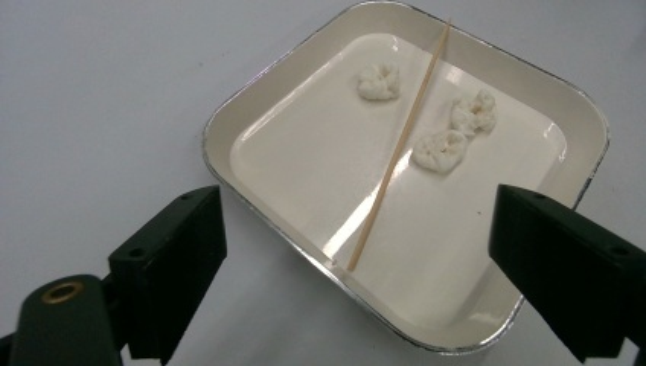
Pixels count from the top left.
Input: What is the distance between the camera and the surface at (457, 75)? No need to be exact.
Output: roughly 19 cm
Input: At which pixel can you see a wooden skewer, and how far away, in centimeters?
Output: (399, 150), 17 cm
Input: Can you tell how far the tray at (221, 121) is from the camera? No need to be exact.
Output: roughly 16 cm
